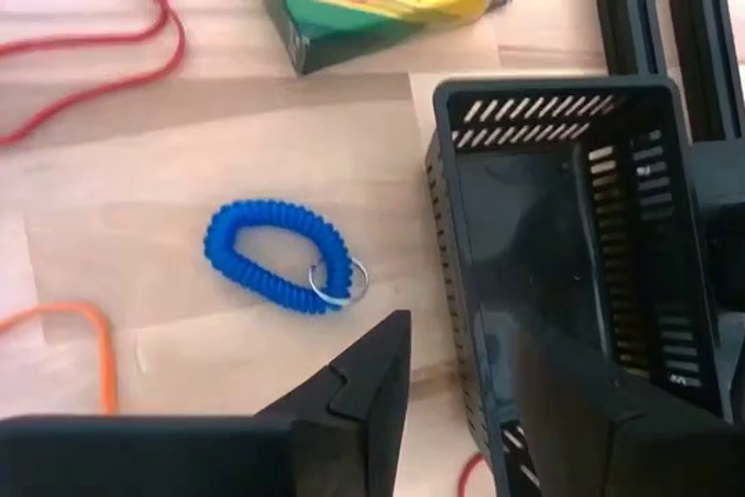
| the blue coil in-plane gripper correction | left by 8.2cm, up by 0.9cm |
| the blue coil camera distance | 17.2cm |
